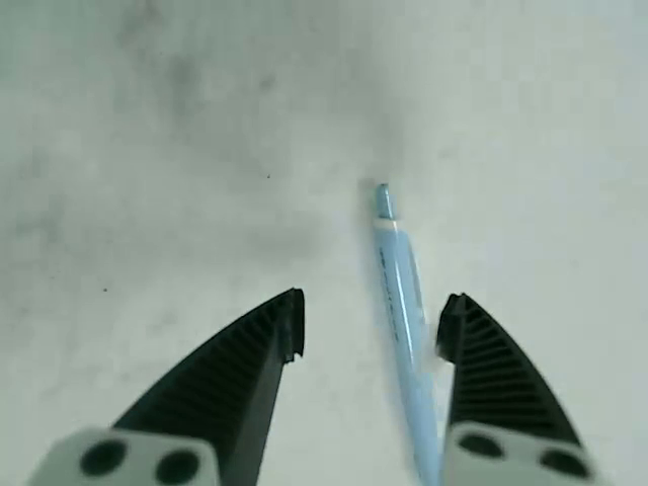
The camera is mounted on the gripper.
what is distance of the light blue pen at pixel <403, 294> to the camera
Give it in centimetres. Round it. 17 centimetres
So is the spot at <514, 418> further from the camera than 20 centimetres, would you say? Return a boolean. false
what is distance of the spot at <183, 126> to the camera
Give it in centimetres. Round it. 14 centimetres
